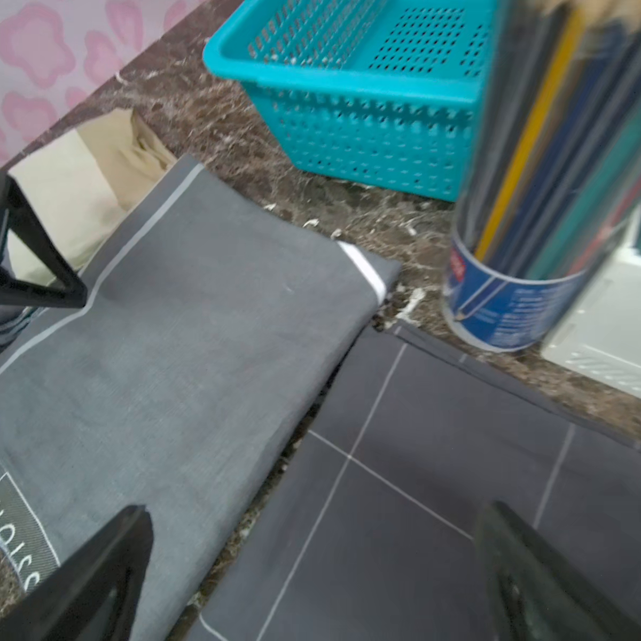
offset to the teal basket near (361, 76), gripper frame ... right: 2.8 cm, up: 11.3 cm, forward: 17.4 cm
